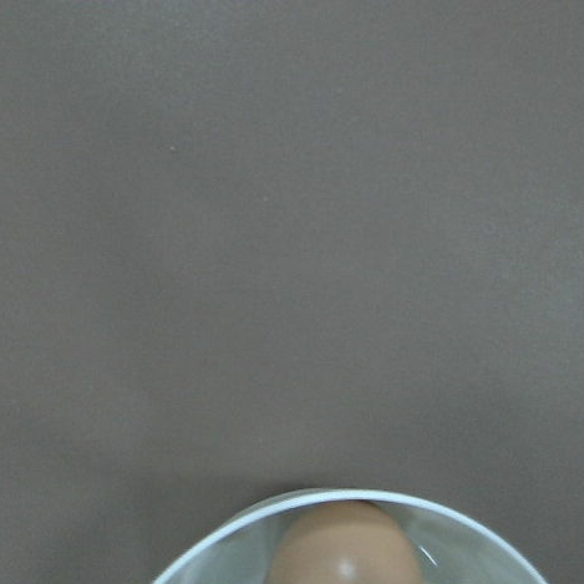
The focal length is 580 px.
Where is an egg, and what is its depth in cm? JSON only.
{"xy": [344, 560], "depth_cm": 13.4}
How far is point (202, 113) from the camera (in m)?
0.178
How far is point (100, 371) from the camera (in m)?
0.171
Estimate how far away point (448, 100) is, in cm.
18.7
